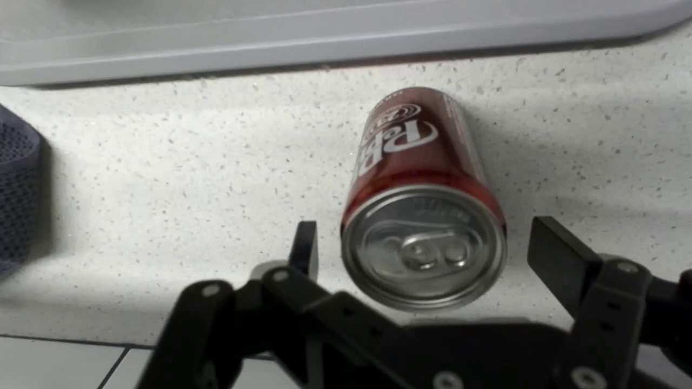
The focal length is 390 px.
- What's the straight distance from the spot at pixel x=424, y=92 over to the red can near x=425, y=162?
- About 3.1 inches
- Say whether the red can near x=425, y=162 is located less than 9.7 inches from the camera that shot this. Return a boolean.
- True
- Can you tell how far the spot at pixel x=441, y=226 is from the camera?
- About 4.9 inches
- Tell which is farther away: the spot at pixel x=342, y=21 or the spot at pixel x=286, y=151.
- The spot at pixel x=286, y=151
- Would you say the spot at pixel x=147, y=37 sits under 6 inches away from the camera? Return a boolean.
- False
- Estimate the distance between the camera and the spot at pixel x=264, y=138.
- About 9.2 inches
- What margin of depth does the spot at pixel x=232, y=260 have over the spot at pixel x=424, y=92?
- About 3.6 inches
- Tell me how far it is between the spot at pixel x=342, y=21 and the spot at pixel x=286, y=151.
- About 3.2 inches
